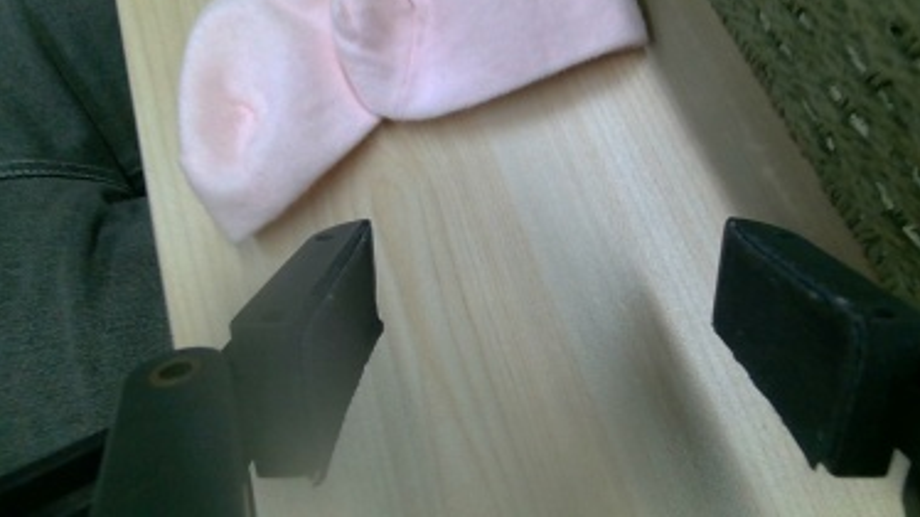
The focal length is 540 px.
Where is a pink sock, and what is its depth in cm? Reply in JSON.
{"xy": [276, 116], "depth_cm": 15.4}
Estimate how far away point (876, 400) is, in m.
0.066
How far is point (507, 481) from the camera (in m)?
0.135
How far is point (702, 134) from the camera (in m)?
0.152
